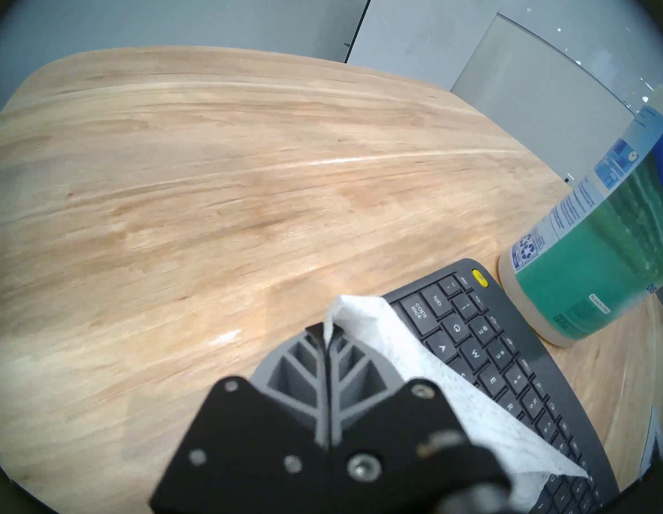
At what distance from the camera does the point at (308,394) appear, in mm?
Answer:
Maybe 75mm.
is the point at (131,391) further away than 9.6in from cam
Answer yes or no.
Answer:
no
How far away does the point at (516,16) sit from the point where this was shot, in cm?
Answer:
Looks like 169.3cm.
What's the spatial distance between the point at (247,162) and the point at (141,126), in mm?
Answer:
I get 96mm.
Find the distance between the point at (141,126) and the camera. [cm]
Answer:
Its depth is about 20.1cm.
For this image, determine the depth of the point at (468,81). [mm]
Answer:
That's 2217mm.
